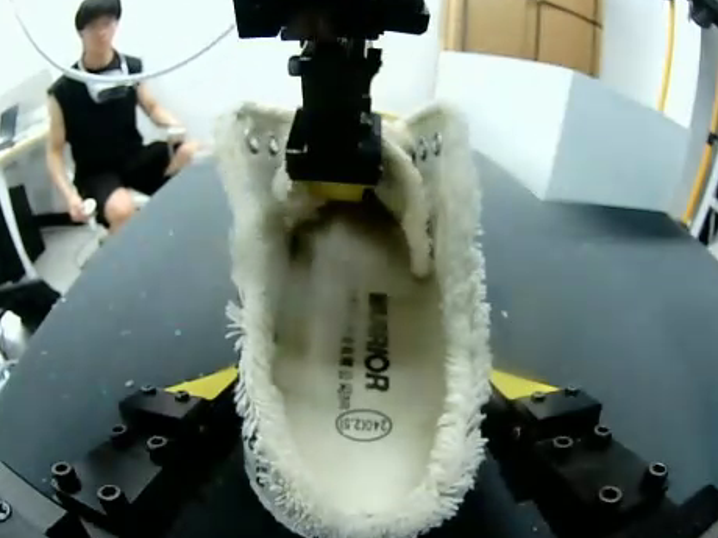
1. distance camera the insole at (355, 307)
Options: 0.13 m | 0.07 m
0.13 m
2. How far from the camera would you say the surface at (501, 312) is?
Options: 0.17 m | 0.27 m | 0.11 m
0.17 m
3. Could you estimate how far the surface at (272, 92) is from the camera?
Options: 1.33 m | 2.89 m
1.33 m
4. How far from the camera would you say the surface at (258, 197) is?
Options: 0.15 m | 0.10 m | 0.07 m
0.10 m
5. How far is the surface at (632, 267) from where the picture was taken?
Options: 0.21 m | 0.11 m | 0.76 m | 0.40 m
0.21 m
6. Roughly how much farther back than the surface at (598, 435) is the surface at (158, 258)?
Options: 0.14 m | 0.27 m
0.14 m
